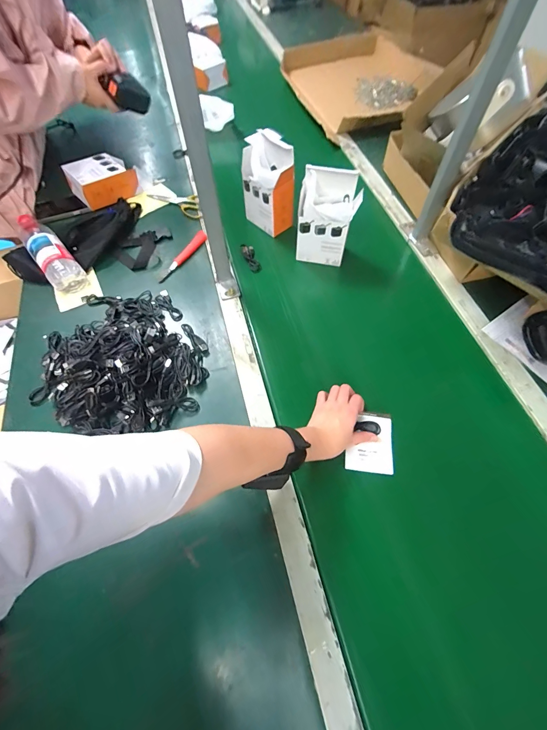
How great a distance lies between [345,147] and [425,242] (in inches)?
17.17

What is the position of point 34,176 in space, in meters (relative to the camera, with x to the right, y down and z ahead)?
(-0.610, -0.479, 0.800)

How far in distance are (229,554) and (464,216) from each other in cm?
61.7

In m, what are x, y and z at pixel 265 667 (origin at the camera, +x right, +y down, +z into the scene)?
(-0.010, 0.360, 0.374)

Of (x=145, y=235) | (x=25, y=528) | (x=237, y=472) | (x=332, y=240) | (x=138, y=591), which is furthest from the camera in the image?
(x=145, y=235)

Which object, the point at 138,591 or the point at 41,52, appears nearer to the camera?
the point at 138,591

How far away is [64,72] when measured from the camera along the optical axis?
0.679m

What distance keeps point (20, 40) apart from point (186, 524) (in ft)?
3.151

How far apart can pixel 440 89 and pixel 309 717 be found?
105.5 centimetres

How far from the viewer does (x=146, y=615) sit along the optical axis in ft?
1.337

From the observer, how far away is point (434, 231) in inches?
22.55

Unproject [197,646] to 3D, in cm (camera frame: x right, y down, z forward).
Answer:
(-9.5, 35.1, 39.2)

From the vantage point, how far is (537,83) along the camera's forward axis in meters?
0.589

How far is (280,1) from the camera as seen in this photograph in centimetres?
150.0

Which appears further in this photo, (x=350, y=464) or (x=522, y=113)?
(x=522, y=113)

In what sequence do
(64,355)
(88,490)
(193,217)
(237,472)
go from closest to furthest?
1. (88,490)
2. (237,472)
3. (64,355)
4. (193,217)

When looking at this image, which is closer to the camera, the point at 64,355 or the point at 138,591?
the point at 138,591

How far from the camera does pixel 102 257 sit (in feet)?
2.254

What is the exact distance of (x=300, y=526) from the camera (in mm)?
436

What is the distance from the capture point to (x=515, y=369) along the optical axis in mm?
541

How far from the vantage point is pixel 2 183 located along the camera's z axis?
76.1 cm

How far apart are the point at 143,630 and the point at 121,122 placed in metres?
1.333

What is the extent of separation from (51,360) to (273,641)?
0.549m
